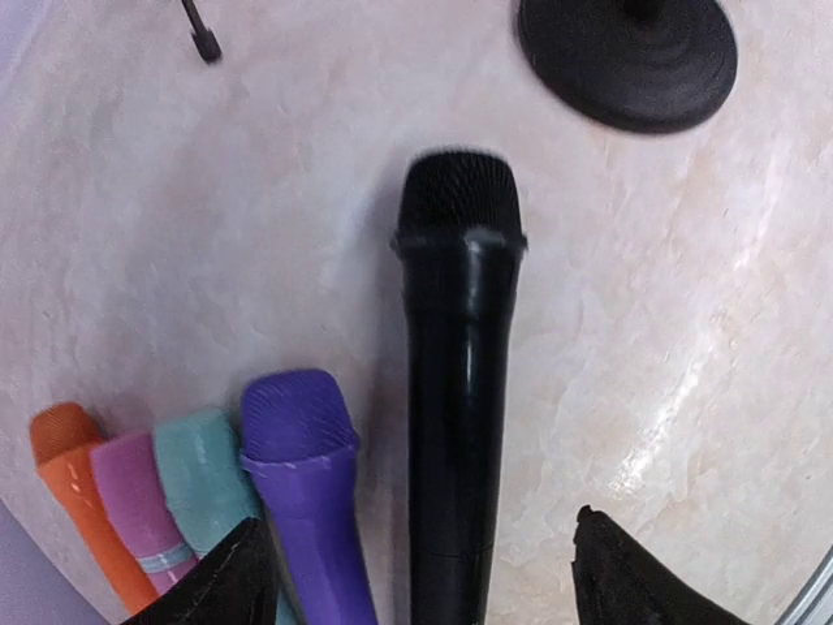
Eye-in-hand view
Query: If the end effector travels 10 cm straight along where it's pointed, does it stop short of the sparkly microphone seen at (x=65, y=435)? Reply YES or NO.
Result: NO
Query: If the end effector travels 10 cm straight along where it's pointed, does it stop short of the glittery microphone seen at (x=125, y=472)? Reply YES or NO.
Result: NO
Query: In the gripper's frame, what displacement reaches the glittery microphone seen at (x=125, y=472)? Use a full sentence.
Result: It's 14.4 cm to the left, 6.3 cm down and 7.0 cm forward in the gripper's frame.
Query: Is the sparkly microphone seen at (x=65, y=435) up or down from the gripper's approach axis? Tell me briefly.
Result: Move down.
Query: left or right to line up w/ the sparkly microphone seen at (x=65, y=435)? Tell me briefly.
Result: I'd say left.
